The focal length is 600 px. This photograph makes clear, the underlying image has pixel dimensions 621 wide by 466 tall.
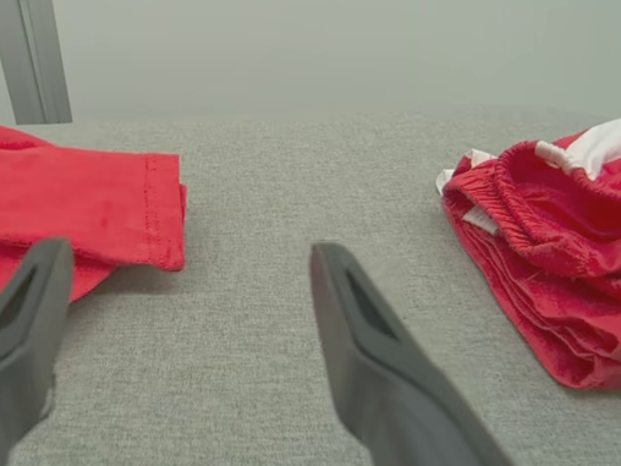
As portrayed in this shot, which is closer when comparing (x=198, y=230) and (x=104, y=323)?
(x=104, y=323)

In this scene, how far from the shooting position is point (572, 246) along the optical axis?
0.270 metres

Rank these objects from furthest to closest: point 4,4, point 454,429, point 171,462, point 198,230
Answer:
point 4,4
point 198,230
point 171,462
point 454,429

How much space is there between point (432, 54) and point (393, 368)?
763 millimetres

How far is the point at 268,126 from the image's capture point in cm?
45.3

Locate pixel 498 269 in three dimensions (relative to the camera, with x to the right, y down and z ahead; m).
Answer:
(0.083, 0.017, 0.302)

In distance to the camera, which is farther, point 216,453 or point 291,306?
point 291,306

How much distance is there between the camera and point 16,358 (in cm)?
7.5

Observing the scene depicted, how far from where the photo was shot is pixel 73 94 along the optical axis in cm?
72.8

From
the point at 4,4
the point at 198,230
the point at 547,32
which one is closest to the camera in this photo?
the point at 198,230

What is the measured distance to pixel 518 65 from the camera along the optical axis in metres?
0.825

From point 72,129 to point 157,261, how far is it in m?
0.229

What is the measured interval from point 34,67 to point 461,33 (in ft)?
1.742

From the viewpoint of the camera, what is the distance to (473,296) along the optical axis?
0.296 m

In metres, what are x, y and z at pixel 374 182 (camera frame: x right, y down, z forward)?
(0.036, -0.030, 0.376)

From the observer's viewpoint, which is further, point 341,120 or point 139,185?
point 341,120

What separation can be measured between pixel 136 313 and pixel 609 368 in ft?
0.598

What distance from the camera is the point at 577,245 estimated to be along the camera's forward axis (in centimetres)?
27.2

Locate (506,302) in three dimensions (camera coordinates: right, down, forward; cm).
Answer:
(8.3, 3.0, 28.9)

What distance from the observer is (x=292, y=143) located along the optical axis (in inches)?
16.77

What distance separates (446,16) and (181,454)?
685 millimetres

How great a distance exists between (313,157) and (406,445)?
1.098 ft

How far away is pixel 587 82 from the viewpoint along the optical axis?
858 mm
